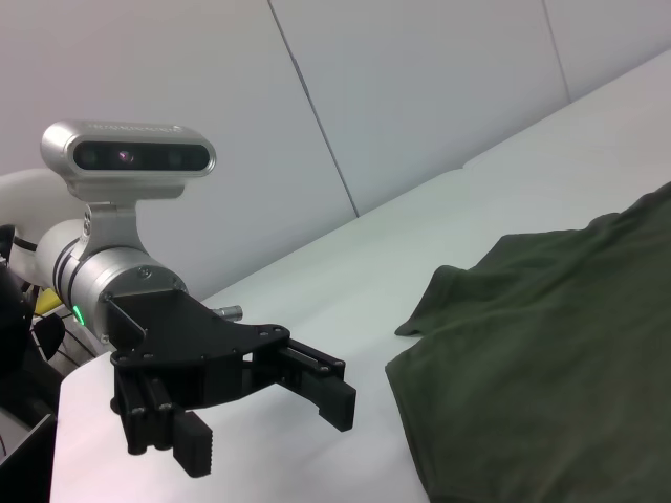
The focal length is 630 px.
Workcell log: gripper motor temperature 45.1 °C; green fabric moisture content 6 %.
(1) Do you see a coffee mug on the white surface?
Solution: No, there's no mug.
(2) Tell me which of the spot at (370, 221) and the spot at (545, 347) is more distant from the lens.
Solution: The spot at (370, 221).
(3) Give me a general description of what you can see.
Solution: A robot arm with a black two-fingered gripper and a silver camera mounted on it reaches in from the left over a white surface. A dark green piece of fabric is spread out on the right. Behind the surface are plain light grey panels with thin dark seams.
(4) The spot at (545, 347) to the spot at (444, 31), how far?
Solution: ~593 millimeters.
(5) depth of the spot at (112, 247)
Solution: ~405 millimeters.
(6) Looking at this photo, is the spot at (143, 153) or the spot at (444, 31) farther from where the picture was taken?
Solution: The spot at (444, 31).
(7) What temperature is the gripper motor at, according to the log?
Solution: 45.1 °C
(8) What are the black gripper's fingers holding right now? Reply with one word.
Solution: Nothing
